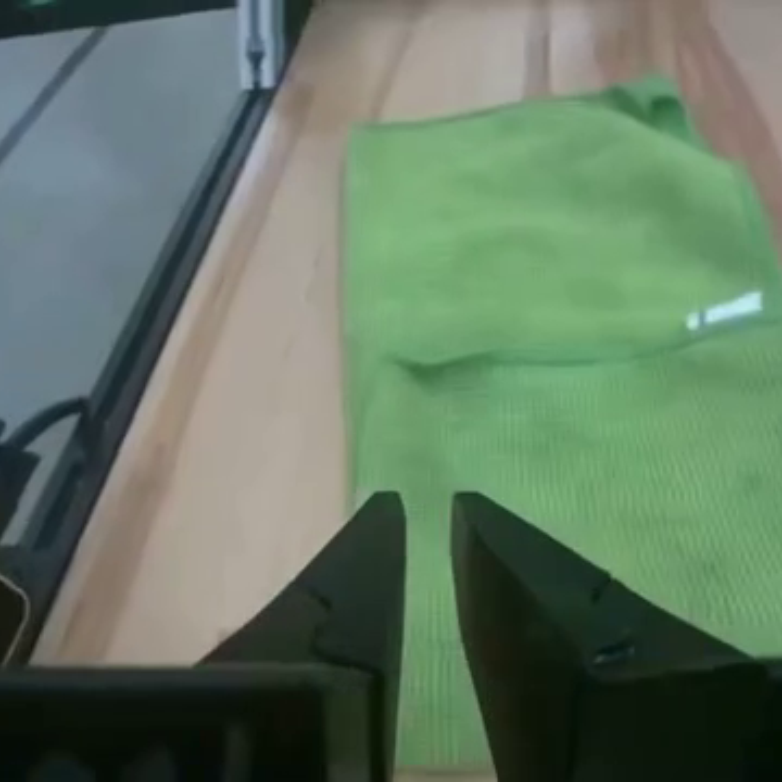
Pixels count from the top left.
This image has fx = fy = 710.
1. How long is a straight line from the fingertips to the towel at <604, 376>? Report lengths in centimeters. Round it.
14 centimeters
